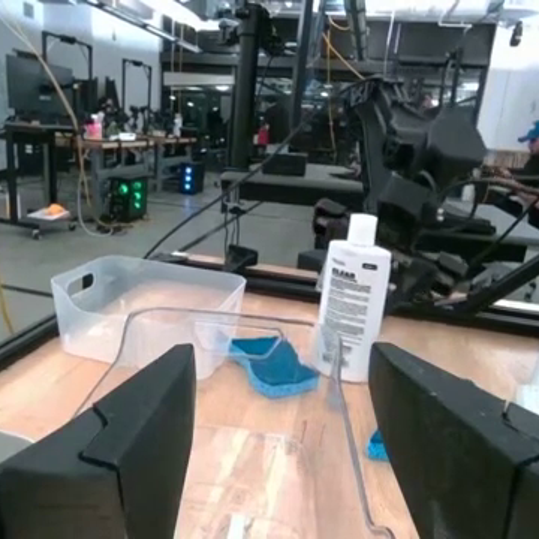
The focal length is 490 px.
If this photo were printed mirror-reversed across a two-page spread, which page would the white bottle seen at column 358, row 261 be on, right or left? left
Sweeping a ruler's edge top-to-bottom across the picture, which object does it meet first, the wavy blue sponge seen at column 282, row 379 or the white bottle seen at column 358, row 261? the white bottle
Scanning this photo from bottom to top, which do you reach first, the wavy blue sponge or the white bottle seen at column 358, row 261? the wavy blue sponge
